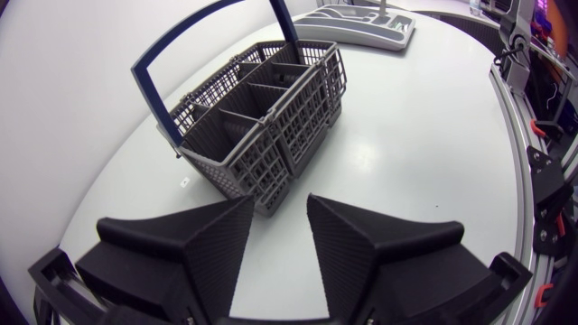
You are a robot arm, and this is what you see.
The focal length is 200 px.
In this photo, does the point at (382, 32) lie less than 27 inches from the point the shot was taken from?
A) Yes
B) No
-> A
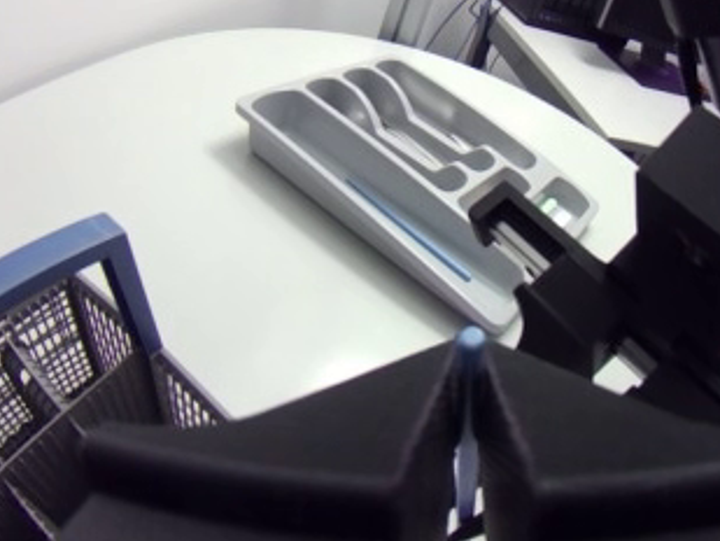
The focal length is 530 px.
In this photo, does the point at (597, 176) lie less than 19 inches from the point the shot was taken from?
A) Yes
B) No
-> B
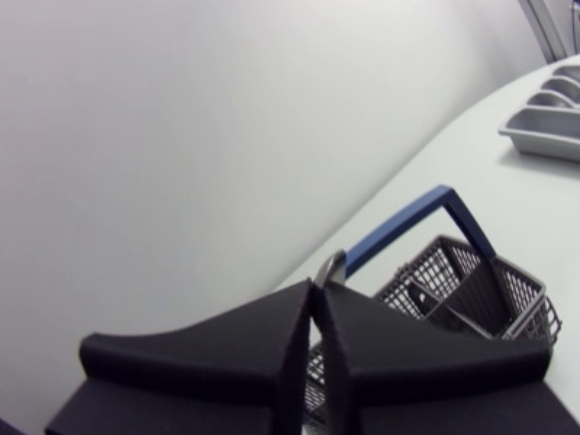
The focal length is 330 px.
In this photo, does the point at (429, 160) lie less than 60 inches from the point the shot was taken from?
A) No
B) Yes
-> B
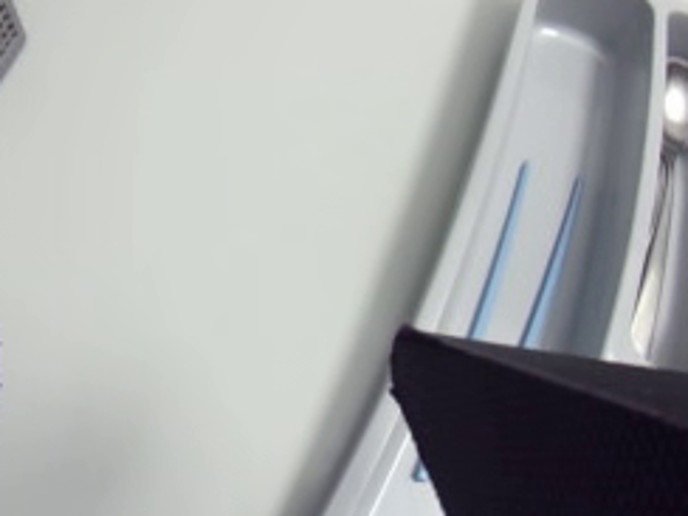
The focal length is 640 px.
In this photo, does the point at (74, 94) lie less than 30 inches from the point the shot was taken from?
A) Yes
B) No
-> A
